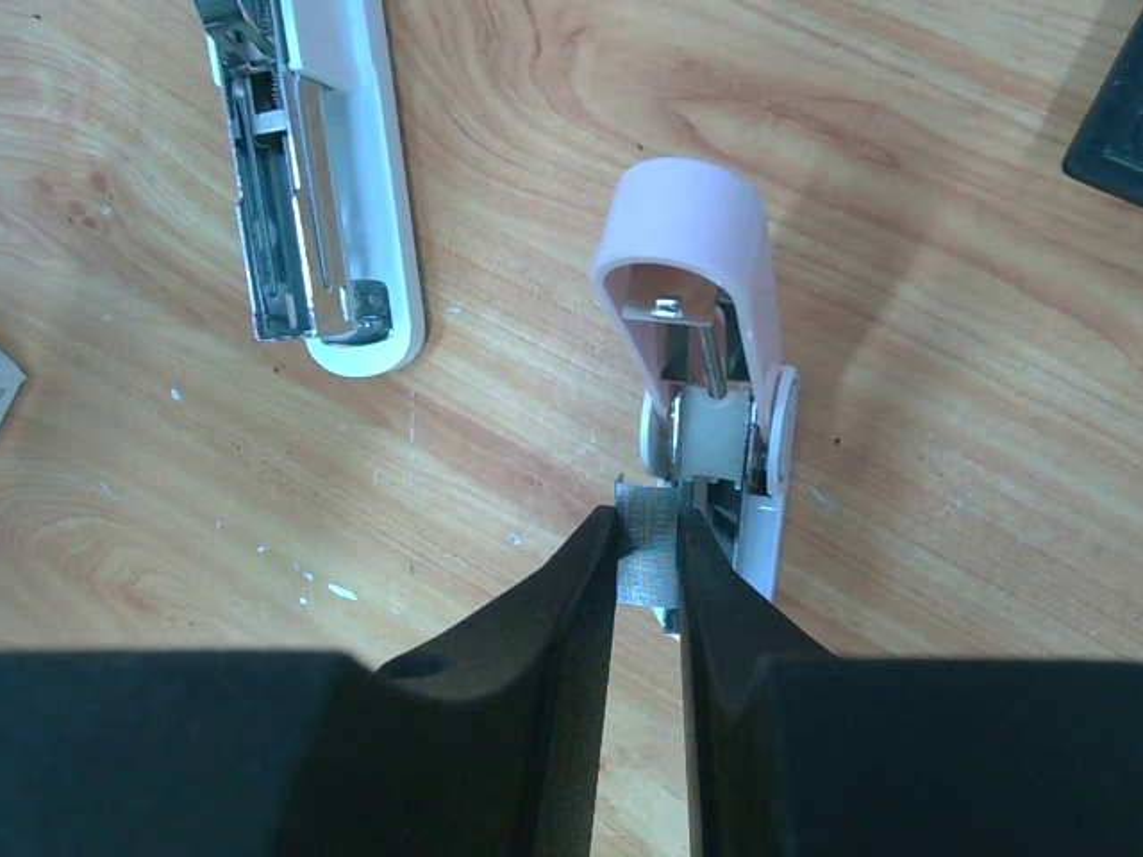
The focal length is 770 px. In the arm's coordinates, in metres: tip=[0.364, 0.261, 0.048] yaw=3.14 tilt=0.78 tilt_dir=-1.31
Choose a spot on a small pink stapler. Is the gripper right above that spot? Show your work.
Small pink stapler: pixel (683, 275)
Spot straight below the gripper: (682, 495)
Gap right in the image ≈ 0.017 m
Gap up in the image ≈ 0.044 m
Image right, in the arm's axes = (cos(yaw), sin(yaw)) = (cos(3.14), sin(3.14)) = (-1.000, 0.002)
Image up, in the arm's axes = (-sin(yaw), cos(yaw)) = (-0.002, -1.000)
Move = gap right · image right + gap up · image up = 0.017 · (-1.000, 0.002) + 0.044 · (-0.002, -1.000) = (-0.017, -0.044) m
Target = tip + move = (0.364, 0.261) + (-0.017, -0.044) = (0.347, 0.217) m
Length of the move = √((-0.017)² + (-0.044)²) = 0.047 m
Lined up (within 0.02 m)? 0.047 ≥ 0.02, so no
